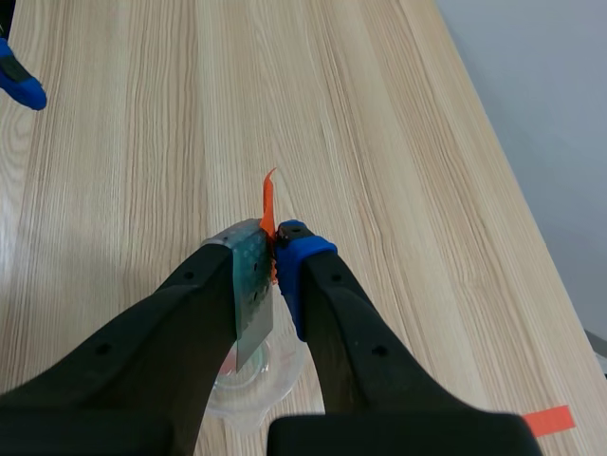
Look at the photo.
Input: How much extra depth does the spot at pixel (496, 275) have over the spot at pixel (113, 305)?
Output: 9.9 cm
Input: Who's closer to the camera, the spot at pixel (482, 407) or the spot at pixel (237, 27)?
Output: the spot at pixel (482, 407)
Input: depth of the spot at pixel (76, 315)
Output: 31.0 cm
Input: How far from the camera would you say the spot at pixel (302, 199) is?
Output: 40.6 cm
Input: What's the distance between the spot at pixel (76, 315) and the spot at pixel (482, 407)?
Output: 37.6 cm
